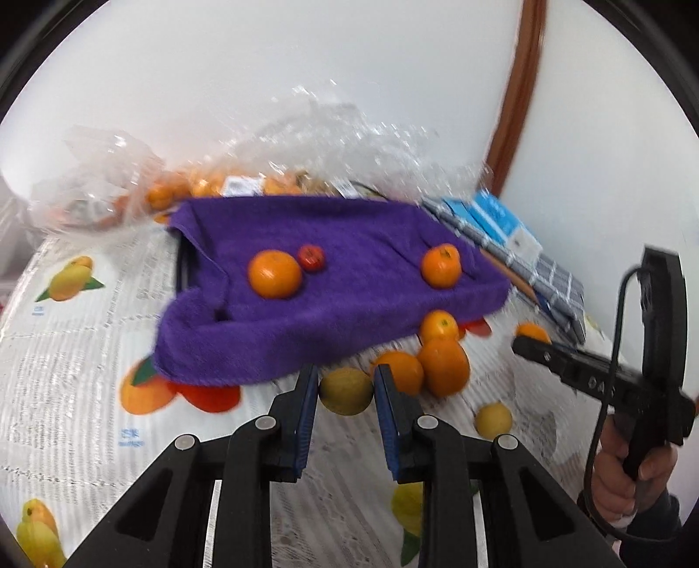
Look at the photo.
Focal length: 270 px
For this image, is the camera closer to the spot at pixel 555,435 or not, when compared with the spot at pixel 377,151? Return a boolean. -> True
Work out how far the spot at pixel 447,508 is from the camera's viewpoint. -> The spot at pixel 447,508 sits about 4.2 cm away.
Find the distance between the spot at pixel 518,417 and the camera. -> Depth: 17.0 cm.
